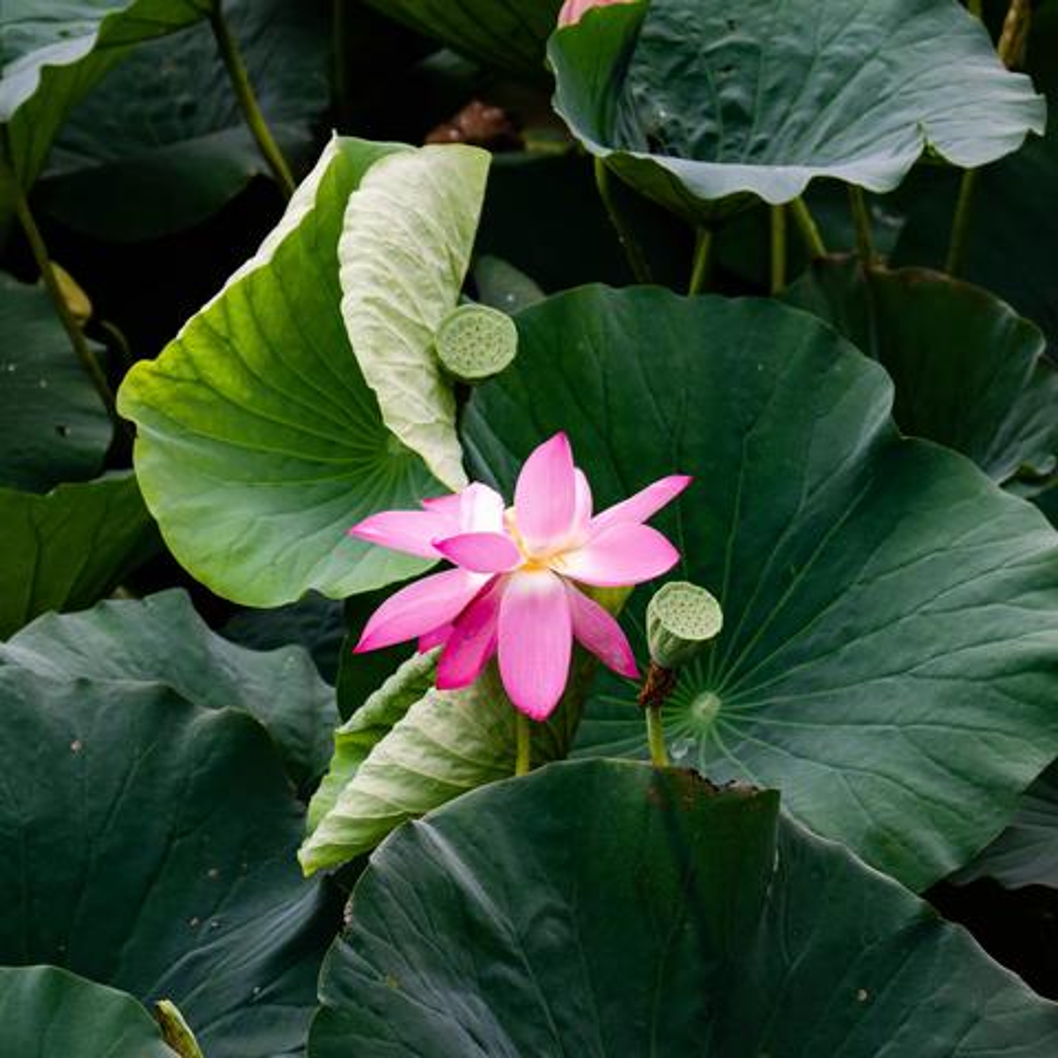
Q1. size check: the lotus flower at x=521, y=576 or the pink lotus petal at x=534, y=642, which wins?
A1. lotus flower

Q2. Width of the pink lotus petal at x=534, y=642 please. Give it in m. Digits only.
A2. 0.04

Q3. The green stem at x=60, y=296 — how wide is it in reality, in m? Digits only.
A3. 0.01

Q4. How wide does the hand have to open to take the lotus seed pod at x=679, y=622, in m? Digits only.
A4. 0.05

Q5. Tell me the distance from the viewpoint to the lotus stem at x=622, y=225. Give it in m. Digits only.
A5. 2.42

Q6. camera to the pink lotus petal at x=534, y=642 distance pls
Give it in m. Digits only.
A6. 1.68

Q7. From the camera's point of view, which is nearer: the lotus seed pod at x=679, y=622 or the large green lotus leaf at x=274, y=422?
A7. lotus seed pod

